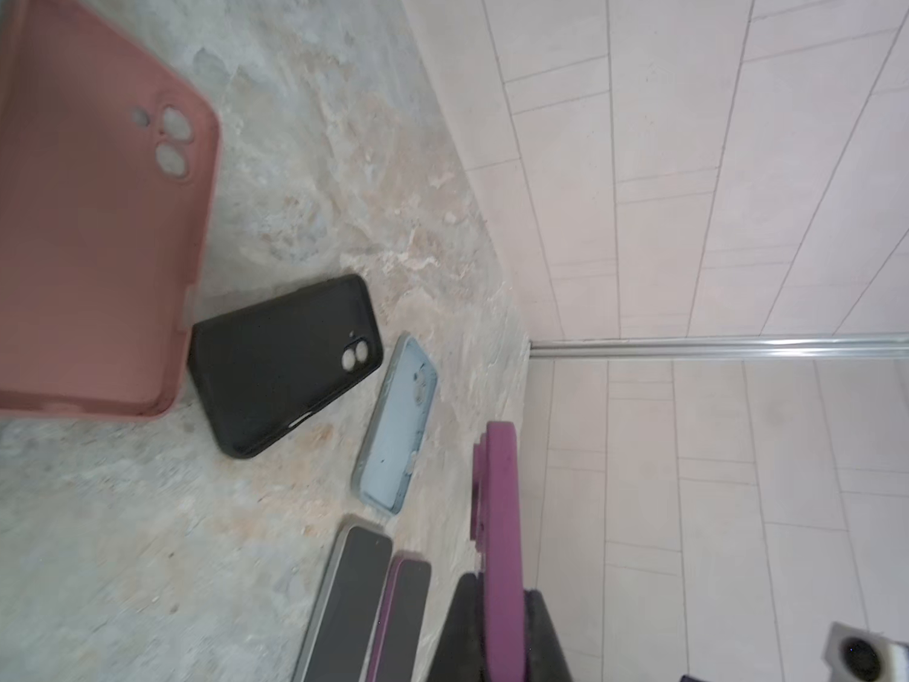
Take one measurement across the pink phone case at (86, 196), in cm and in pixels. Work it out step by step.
Actual span ≈ 15.3 cm
Opposite edges: (44, 416), (119, 32)
Span in pixels = sqrt((119 - 44)^2 + (416 - 32)^2) = 391 px
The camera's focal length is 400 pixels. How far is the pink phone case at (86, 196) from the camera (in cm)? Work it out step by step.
Depth = focal length * actual span / span in pixels = 400 * 15.3 / 391 = 15.7 cm
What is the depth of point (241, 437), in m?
0.23
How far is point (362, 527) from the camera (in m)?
0.32
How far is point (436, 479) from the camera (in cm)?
46.6
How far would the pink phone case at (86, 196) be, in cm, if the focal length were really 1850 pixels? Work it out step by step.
Depth = focal length * actual span / span in pixels = 1850 * 15.3 / 391 = 72.4 cm
